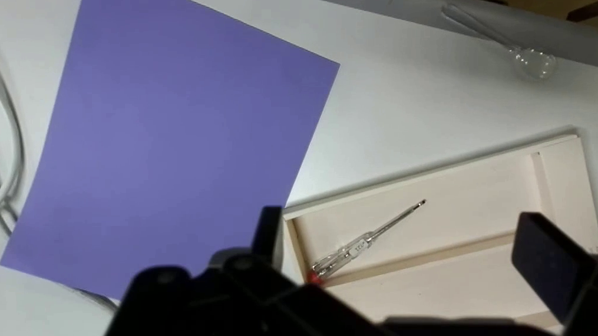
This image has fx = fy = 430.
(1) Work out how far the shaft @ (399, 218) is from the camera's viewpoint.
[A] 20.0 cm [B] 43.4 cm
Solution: B
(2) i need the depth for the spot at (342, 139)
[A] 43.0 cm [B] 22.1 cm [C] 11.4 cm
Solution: A
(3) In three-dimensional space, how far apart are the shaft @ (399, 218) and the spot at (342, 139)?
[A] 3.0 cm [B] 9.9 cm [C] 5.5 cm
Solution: B
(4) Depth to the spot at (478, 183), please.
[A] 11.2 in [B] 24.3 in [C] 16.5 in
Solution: C
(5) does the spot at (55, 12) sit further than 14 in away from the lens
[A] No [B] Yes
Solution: B
